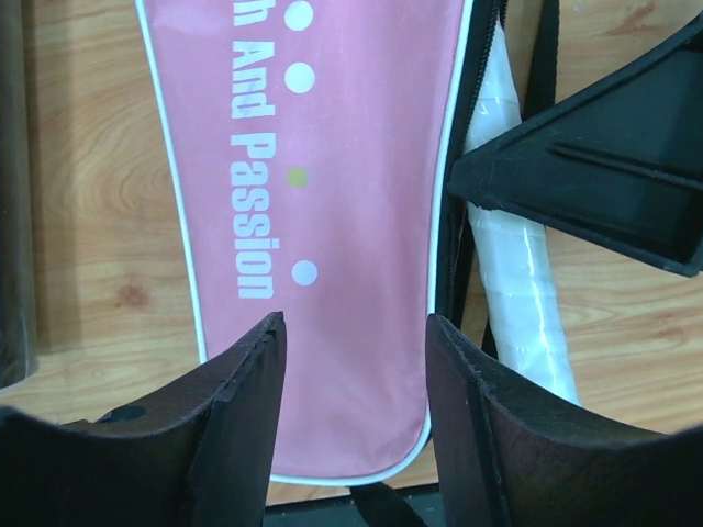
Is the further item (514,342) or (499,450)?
(514,342)

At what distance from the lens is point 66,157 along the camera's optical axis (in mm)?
221

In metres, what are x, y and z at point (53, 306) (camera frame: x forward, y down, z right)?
(0.229, 0.021, -0.144)

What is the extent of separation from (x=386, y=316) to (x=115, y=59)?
0.549 feet

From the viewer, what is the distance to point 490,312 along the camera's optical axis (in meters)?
0.177

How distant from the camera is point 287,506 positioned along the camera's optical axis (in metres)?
0.236

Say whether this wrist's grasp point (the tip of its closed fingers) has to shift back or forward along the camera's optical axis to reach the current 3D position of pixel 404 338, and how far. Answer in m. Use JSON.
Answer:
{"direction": "forward", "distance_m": 0.042}

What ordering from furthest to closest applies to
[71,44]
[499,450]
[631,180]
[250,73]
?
[71,44]
[250,73]
[631,180]
[499,450]

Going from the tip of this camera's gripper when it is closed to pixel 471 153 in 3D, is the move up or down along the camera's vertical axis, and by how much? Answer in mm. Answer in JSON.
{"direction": "up", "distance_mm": 57}

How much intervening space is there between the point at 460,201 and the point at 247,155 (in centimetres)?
8.6

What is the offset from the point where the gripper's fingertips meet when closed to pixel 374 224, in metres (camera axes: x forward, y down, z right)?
(0.038, -0.034, 0.008)

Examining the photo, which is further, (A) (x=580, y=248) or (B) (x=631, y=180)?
(A) (x=580, y=248)

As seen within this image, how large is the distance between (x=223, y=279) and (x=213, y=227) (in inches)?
0.85

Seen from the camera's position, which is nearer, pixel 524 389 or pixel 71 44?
pixel 524 389

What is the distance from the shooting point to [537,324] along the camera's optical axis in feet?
0.556

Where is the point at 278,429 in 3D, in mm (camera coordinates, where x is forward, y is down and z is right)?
(202, 71, -31)

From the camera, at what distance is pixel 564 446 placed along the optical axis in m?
0.049

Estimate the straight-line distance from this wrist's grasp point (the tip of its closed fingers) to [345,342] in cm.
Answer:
4.8

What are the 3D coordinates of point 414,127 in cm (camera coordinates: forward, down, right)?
(17.4, -5.0, 2.3)

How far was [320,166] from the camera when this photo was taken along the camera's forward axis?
0.616 feet

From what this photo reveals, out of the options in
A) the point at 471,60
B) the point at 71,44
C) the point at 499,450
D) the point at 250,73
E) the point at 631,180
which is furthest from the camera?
the point at 71,44

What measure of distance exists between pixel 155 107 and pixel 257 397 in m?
0.168

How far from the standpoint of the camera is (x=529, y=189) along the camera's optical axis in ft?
0.508

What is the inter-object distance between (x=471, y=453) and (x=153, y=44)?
19.4cm

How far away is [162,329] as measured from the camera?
0.229 meters

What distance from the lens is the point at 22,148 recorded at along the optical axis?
0.668 ft

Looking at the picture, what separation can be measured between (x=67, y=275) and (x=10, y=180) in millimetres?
51
